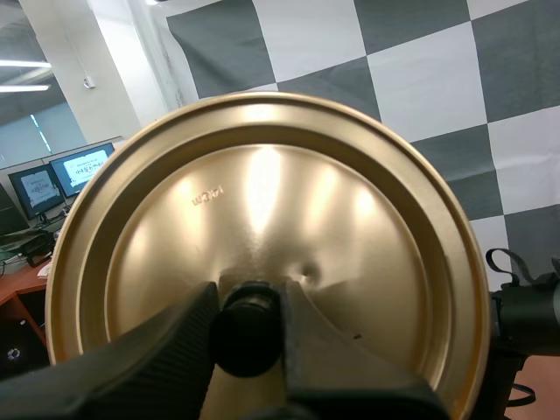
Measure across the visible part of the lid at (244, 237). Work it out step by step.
True size ≈ 17.2 cm
Edges: (71, 213), (483, 271)
Size in the image = √((483 − 71)² + (271 − 213)²) = 416 px
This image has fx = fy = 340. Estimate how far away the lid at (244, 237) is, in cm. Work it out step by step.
Depth = focal length × true size / size in the image = 340 × 17.2 / 416 = 14.1 cm
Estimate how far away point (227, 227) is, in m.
0.14
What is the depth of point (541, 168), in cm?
54.1
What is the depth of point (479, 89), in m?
0.54
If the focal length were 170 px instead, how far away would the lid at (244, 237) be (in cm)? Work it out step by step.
Depth = focal length × true size / size in the image = 170 × 17.2 / 416 = 7.0 cm
